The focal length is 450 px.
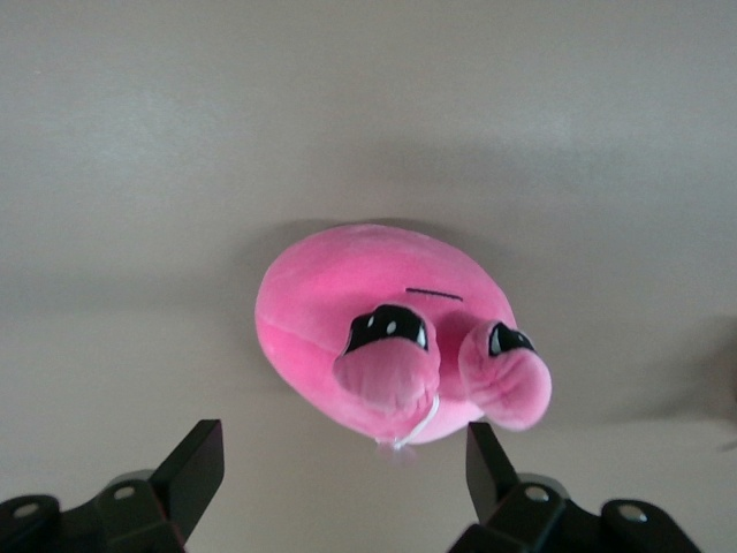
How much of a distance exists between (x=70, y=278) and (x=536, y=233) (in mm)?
389

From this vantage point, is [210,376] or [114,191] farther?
[210,376]

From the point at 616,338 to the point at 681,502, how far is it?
23.7cm

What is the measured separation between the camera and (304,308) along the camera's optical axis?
268 mm

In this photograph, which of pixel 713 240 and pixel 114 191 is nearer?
pixel 114 191

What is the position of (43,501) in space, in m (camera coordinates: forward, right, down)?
(0.104, -0.077, 0.052)

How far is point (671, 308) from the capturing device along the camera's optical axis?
42.9 centimetres

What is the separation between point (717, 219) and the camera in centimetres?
40.9

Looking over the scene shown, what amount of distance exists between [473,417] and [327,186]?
20.6 cm

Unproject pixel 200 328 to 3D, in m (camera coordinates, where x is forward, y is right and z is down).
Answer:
(0.379, -0.146, 0.040)

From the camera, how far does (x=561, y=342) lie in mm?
425

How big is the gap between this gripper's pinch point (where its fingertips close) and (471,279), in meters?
0.144

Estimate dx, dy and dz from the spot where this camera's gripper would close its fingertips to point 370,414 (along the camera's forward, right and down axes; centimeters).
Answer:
(5.1, 0.9, 0.2)

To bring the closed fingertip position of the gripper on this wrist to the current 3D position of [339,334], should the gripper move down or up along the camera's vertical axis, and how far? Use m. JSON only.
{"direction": "up", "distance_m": 0.032}

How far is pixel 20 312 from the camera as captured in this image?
35.8 centimetres

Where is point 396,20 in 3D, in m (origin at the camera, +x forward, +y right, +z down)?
(0.331, 0.018, -0.195)

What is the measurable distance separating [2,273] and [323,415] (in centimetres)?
28.6

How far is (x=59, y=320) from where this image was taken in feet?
1.192

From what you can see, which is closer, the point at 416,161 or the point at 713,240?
the point at 416,161

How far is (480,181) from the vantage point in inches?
14.68

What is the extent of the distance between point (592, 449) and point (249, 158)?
1.452 feet

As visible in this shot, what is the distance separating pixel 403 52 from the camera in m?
0.338

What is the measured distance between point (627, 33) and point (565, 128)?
84 millimetres

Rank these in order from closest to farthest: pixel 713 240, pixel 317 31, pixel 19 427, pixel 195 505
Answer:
pixel 195 505, pixel 317 31, pixel 19 427, pixel 713 240

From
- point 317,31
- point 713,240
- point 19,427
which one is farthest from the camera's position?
point 713,240

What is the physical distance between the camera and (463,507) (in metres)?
0.467

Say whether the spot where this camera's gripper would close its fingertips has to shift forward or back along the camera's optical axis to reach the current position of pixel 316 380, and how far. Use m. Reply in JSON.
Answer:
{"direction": "forward", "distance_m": 0.109}
